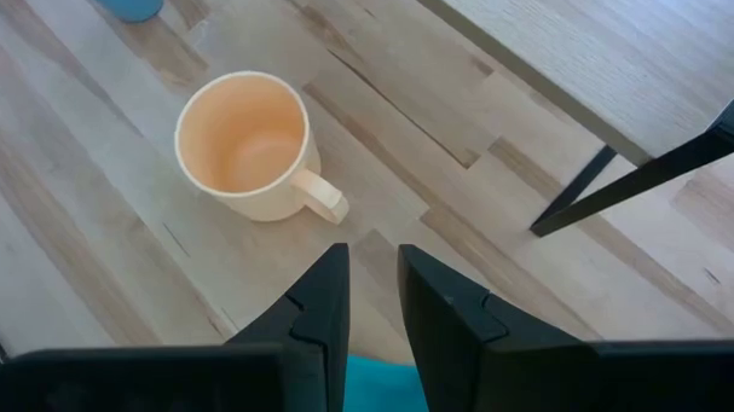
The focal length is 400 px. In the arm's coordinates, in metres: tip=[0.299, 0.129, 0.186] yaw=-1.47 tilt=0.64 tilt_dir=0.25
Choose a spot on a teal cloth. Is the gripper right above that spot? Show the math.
Teal cloth: pixel (383, 387)
Spot straight below the gripper: (387, 288)
Offset right in the picture ≈ -0.004 m
Offset up in the picture ≈ -0.067 m
Picture right, in the arm's axes = (cos(yaw), sin(yaw)) = (cos(-1.47), sin(-1.47)) = (0.101, -0.995)
Picture up, in the arm's axes = (-sin(yaw), cos(yaw)) = (0.995, 0.101)
Move = offset right * picture right + offset up * picture up = -0.004 * (0.101, -0.995) + (-0.067) * (0.995, 0.101) = (-0.067, -0.003) m
New position = tip + move = (0.299, 0.129) + (-0.067, -0.003) = (0.232, 0.126) m
Length of the move = sqrt((-0.067)^2 + (-0.003)^2) = 0.067 m
Lined up (within 0.02 m)? 0.067 >= 0.02, so no
